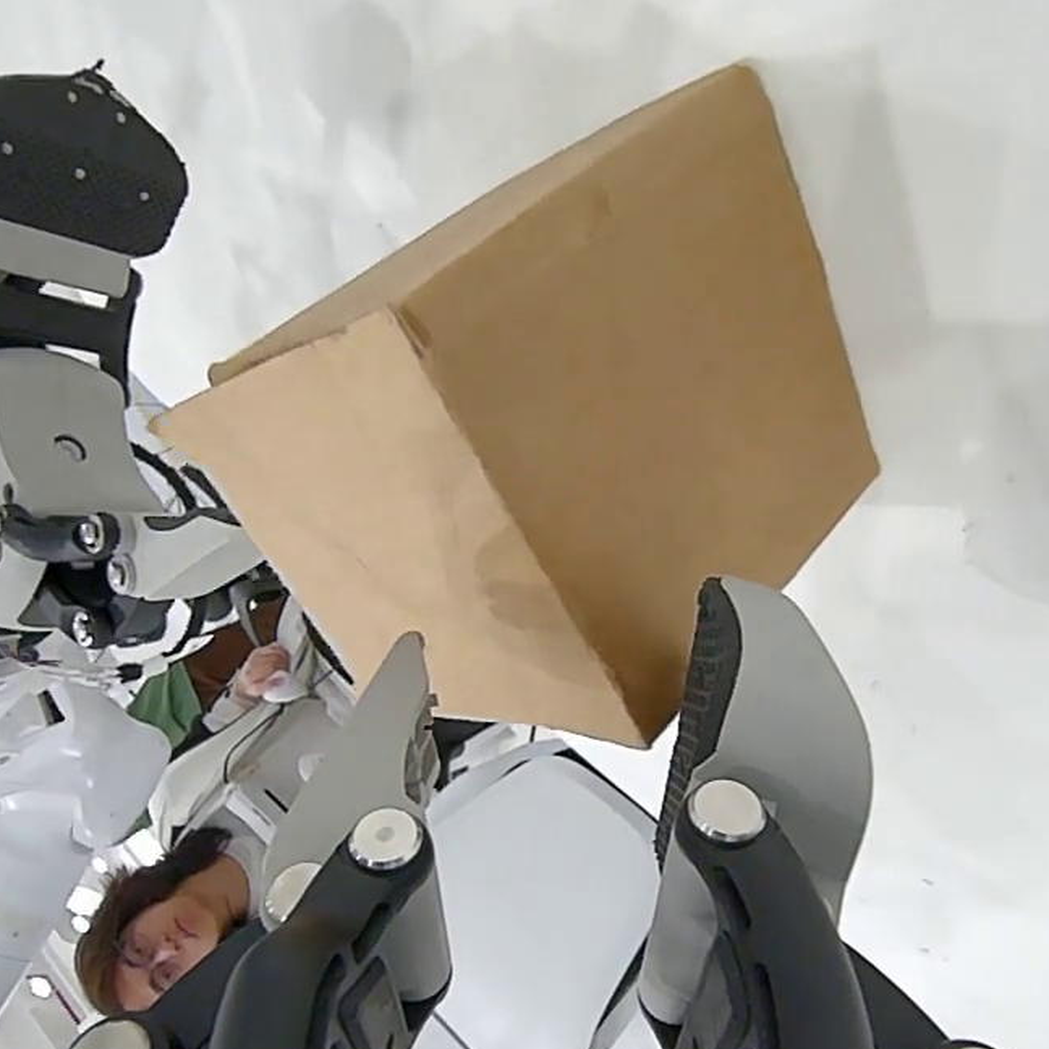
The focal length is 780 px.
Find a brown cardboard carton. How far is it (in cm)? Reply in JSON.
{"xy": [590, 400], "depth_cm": 10.9}
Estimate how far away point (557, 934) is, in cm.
50.2
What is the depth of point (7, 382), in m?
0.196
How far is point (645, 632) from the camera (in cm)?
12.2
